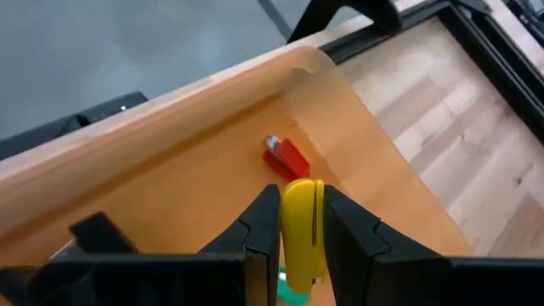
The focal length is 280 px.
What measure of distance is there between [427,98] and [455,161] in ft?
0.27

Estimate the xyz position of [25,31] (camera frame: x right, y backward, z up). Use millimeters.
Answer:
(-910, -1001, 458)

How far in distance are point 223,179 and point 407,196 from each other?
14.4 cm

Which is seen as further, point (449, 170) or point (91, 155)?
point (449, 170)

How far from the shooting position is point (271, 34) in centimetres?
137.7

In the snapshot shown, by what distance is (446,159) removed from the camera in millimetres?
305

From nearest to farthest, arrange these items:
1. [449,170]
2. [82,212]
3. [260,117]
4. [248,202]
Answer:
[82,212]
[248,202]
[260,117]
[449,170]

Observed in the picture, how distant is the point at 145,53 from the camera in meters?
1.13

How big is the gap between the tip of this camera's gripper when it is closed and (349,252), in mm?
42

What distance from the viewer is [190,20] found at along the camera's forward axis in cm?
125.7

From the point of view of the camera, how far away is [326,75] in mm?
220

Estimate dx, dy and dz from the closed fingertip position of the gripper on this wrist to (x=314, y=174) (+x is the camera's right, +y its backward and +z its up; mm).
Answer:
(26, -132, 3)

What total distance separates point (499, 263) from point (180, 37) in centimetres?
136.4

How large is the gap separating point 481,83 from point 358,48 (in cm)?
21.1

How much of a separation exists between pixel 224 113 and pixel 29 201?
0.13m

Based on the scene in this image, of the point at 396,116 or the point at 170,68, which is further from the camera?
the point at 170,68

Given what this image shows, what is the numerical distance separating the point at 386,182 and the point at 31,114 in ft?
3.79

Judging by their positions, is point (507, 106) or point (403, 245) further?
point (507, 106)

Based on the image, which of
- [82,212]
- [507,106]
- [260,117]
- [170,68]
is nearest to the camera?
[82,212]

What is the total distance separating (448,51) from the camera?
377 millimetres

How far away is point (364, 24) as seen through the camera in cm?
31.5

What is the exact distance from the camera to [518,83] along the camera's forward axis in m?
0.38

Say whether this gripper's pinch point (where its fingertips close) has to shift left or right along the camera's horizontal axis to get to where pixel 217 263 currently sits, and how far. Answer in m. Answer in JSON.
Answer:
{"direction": "left", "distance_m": 0.017}

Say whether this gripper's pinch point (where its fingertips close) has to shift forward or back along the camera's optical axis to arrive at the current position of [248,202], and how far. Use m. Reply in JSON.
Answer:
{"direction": "forward", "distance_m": 0.105}

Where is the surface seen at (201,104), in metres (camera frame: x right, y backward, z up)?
(-0.051, -0.194, 0.036)

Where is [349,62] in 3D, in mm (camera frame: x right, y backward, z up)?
(84, -304, 103)

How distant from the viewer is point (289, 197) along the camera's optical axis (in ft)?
0.30
